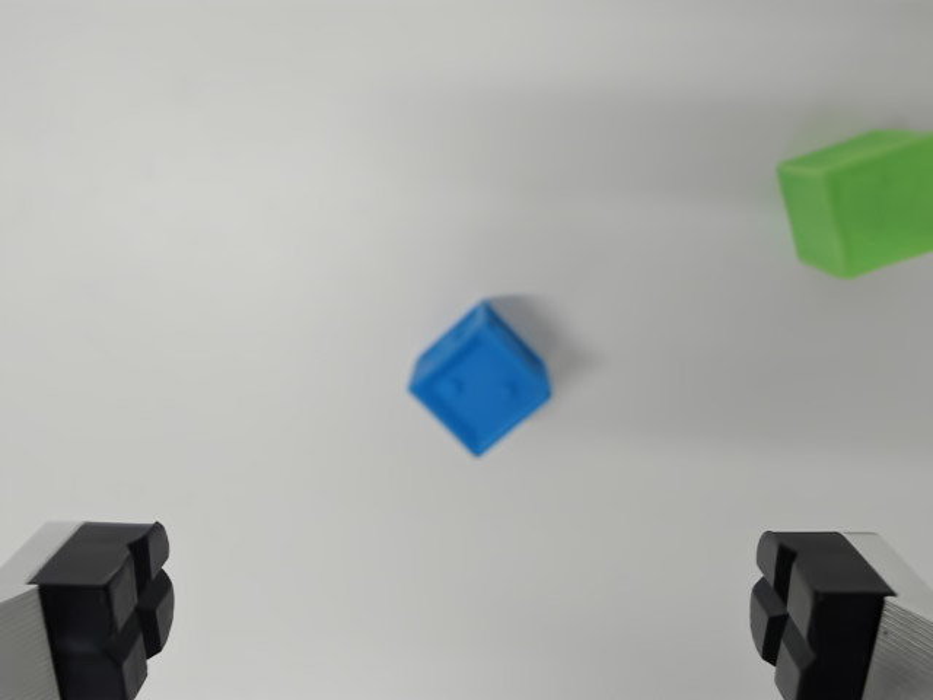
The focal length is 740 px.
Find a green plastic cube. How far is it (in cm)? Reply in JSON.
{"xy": [856, 196], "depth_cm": 34.3}
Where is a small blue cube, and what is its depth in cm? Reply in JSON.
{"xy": [481, 379], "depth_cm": 37.2}
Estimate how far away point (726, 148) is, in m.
0.388
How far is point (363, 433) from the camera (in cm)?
43.7
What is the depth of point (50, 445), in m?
0.444
